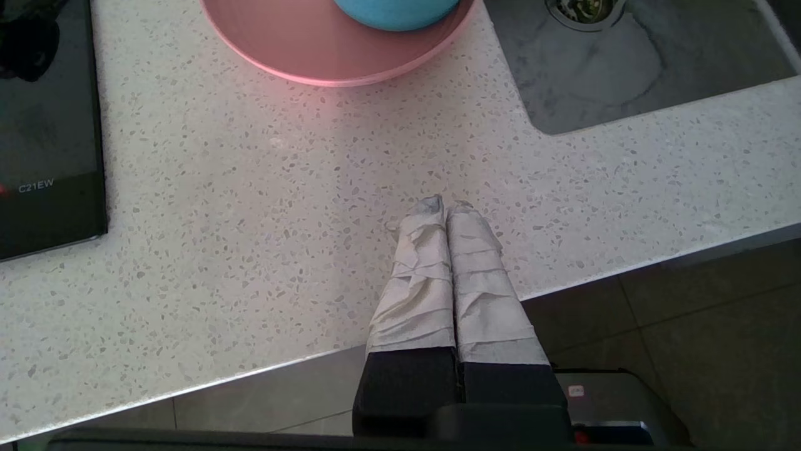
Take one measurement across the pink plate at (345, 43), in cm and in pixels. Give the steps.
True size ~ 14.8 cm
Opposite edges: (226, 43), (450, 43)
Size in the image = 450 - 226 = 224 px
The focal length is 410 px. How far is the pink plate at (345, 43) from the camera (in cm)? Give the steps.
Distance = focal length * true size / size in the image = 410 * 14.8 / 224 = 27.1 cm
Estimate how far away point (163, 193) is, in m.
0.270
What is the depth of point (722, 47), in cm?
29.1
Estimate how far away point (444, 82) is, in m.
0.290
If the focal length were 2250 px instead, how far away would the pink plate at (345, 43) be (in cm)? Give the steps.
Distance = focal length * true size / size in the image = 2250 * 14.8 / 224 = 148.7 cm
